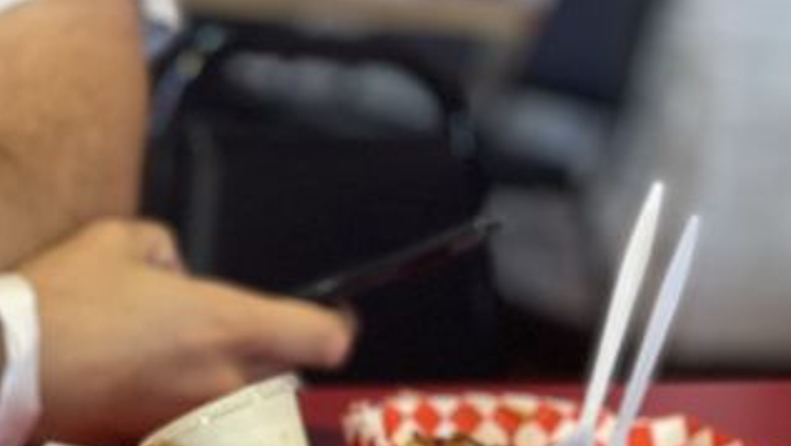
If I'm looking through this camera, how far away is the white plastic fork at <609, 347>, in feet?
About 4.1 ft

